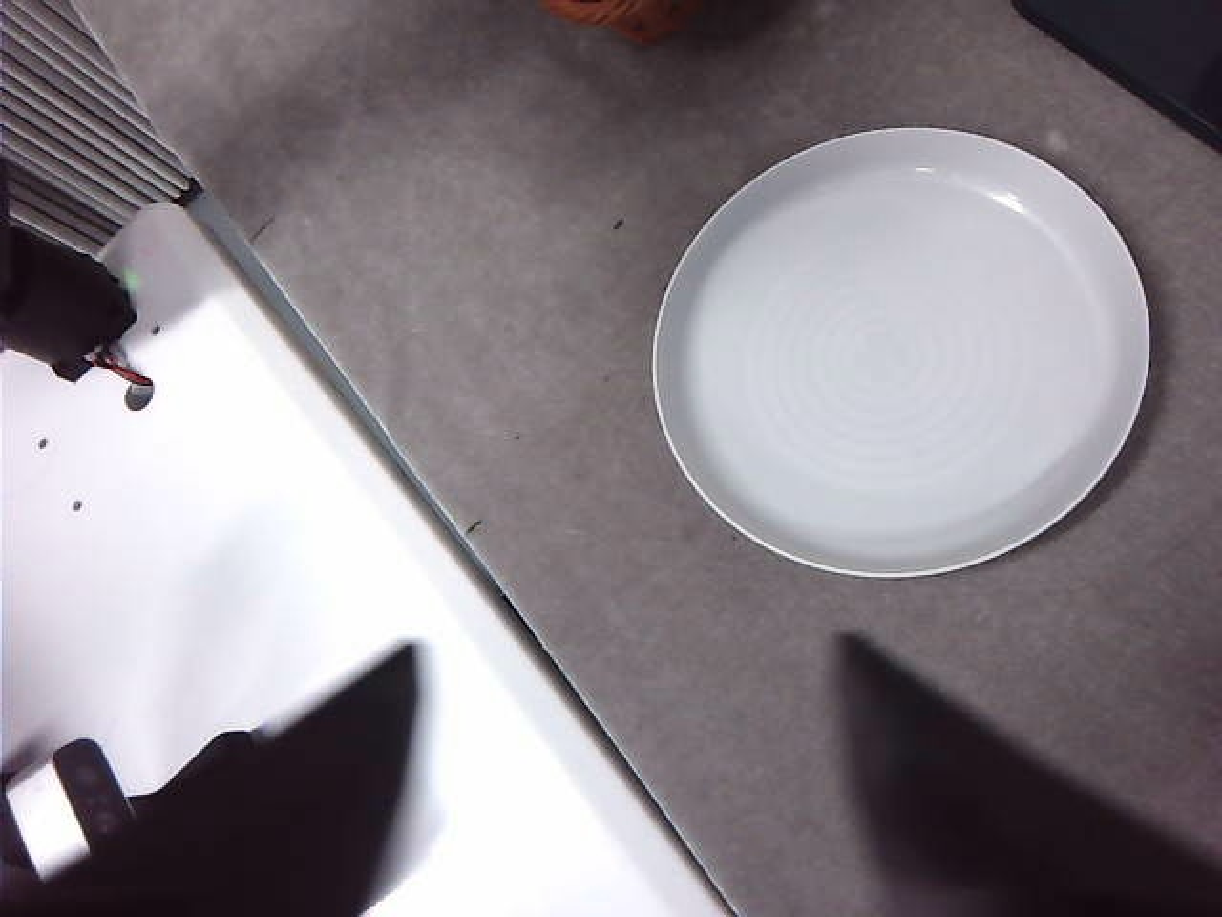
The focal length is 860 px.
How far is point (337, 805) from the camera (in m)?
0.094
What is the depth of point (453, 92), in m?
0.462
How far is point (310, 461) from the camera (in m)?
0.433
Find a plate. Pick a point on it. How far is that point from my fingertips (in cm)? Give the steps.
Where the fingertips would meet: pixel (633, 662), depth ~ 12.3 cm
Plate: pixel (902, 342), depth ~ 35.0 cm
Forward = object depth - fingertip depth = 35.0 - 12.3 = 22.7 cm
Right of the fingertips ~ 11.1 cm
Down from the fingertips ~ -7.6 cm
Straight-line distance = sqrt(forward**2 + right**2 + down**2) = sqrt(22.7**2 + 11.1**2 + (-7.6)**2) = 26.4 cm
